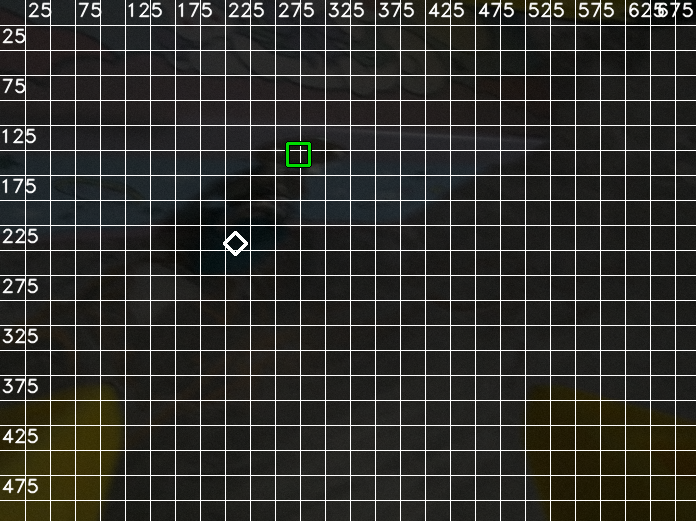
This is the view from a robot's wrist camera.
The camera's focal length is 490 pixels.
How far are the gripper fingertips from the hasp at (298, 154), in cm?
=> 5.5 cm.
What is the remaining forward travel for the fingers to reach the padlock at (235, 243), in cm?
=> 5.5 cm.
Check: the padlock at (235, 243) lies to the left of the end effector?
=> Yep.
